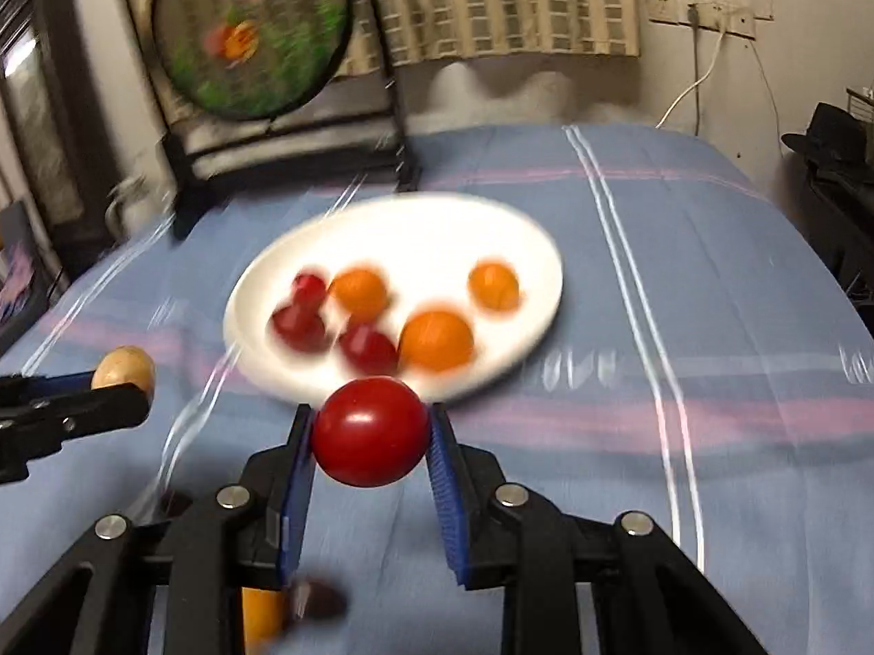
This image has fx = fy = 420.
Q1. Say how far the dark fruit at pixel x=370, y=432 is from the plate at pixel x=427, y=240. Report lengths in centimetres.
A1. 30 centimetres.

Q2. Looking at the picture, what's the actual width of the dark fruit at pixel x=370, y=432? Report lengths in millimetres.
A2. 31 millimetres.

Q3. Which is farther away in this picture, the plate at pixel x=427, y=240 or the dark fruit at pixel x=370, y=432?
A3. The plate.

